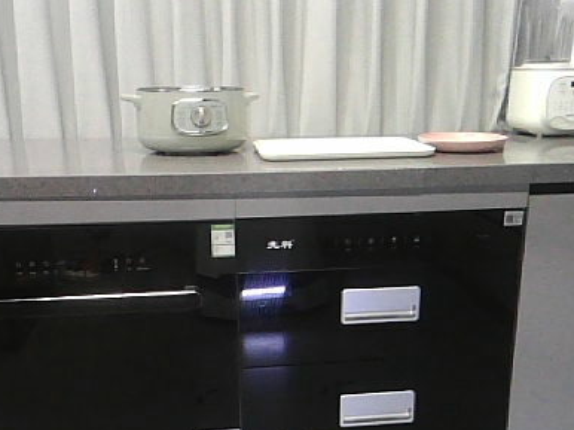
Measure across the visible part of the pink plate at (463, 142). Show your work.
Physical span ≈ 17.9 cm
Endpoints: (421, 142), (504, 142)
Span in the image = 504 − 421 = 83 px
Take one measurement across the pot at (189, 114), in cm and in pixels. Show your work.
Physical span ≈ 13.6 cm
Endpoints: (189, 87), (189, 153)
Span in the image = 153 − 87 = 66 px
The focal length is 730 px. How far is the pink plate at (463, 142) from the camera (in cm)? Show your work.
Distance from the camera = focal length × physical span ÷ span in the image = 730 × 17.9 ÷ 83 = 157.4 cm
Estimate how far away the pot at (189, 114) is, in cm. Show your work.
Distance from the camera = focal length × physical span ÷ span in the image = 730 × 13.6 ÷ 66 = 150.4 cm
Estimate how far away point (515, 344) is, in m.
1.588
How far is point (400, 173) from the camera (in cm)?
141.6
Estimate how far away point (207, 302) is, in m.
1.459
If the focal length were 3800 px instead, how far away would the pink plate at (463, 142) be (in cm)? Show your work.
Distance from the camera = focal length × physical span ÷ span in the image = 3800 × 17.9 ÷ 83 = 819.5 cm
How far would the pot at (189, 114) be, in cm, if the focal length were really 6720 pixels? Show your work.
Distance from the camera = focal length × physical span ÷ span in the image = 6720 × 13.6 ÷ 66 = 1384.7 cm
